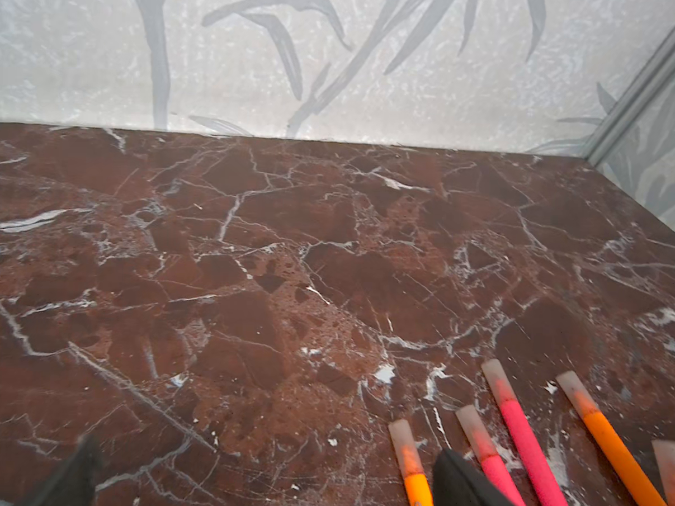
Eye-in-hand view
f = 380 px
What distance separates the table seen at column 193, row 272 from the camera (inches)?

13.6 in

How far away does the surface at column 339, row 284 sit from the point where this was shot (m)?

0.394 m

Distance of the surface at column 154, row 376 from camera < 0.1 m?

no

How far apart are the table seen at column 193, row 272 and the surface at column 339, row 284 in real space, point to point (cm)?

14.8 cm

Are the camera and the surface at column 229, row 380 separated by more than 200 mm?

yes

